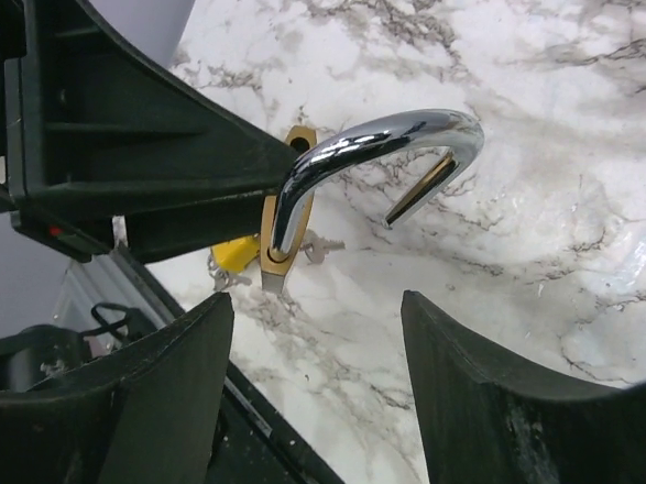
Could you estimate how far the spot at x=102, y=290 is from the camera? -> The camera is 54.3 centimeters from the spot at x=102, y=290.
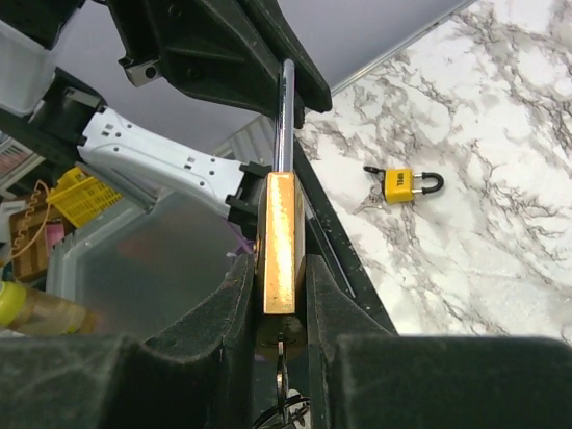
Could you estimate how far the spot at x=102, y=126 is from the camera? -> The camera is 49.7 centimeters from the spot at x=102, y=126.
